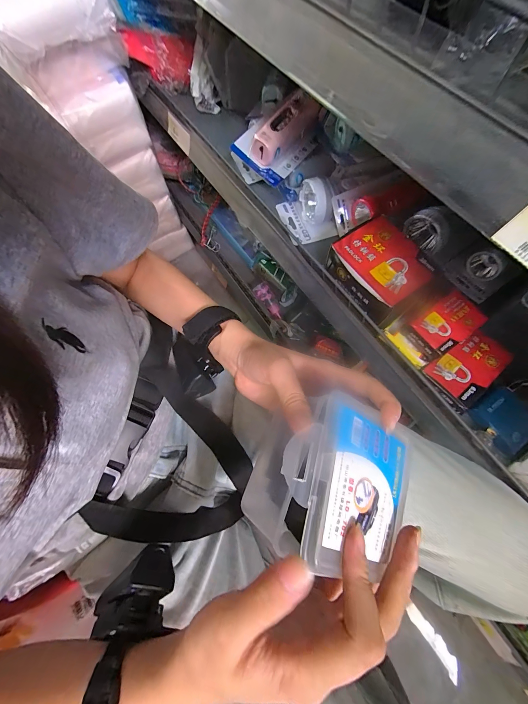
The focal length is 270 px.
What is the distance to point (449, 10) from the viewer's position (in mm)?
137

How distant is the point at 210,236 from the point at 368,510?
0.73 m

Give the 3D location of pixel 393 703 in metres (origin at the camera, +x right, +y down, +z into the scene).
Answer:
(0.135, 0.366, 0.281)

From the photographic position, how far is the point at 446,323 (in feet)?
1.06

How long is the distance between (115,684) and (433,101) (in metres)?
0.40

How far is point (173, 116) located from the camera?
565 mm

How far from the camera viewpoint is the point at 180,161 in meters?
0.80

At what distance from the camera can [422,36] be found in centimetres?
15.5

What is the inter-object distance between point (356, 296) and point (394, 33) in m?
0.23

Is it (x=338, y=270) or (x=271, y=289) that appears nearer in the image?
(x=338, y=270)

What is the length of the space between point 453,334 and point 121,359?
35.4 centimetres

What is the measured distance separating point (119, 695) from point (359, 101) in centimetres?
41.3

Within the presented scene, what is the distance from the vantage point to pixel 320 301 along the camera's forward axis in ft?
1.43

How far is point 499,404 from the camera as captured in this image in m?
0.32

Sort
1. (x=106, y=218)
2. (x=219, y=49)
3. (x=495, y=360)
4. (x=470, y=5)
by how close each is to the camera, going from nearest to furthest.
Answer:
(x=470, y=5)
(x=106, y=218)
(x=495, y=360)
(x=219, y=49)

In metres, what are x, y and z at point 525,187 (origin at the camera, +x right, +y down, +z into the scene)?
(0.141, -0.088, 0.145)

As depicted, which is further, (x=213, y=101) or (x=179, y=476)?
(x=213, y=101)

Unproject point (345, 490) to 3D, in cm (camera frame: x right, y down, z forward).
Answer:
(4.6, 7.8, 15.3)

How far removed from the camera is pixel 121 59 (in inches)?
20.42

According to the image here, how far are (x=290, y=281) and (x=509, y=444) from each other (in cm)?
48.6

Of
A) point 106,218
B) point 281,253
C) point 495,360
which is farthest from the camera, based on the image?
point 281,253

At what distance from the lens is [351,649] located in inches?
4.65

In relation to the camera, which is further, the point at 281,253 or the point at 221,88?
the point at 221,88
